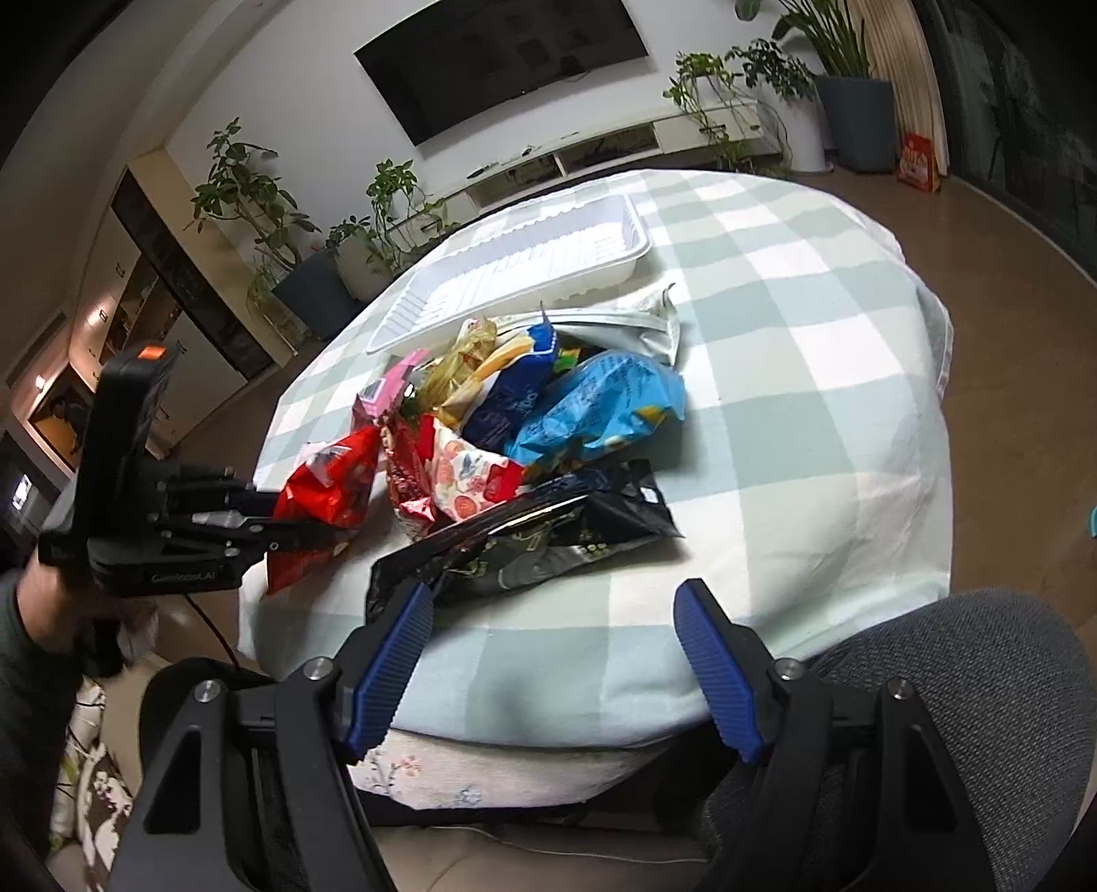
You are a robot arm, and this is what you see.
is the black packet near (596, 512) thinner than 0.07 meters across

Yes

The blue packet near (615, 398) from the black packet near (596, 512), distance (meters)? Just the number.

0.059

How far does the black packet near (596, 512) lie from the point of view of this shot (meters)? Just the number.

0.155

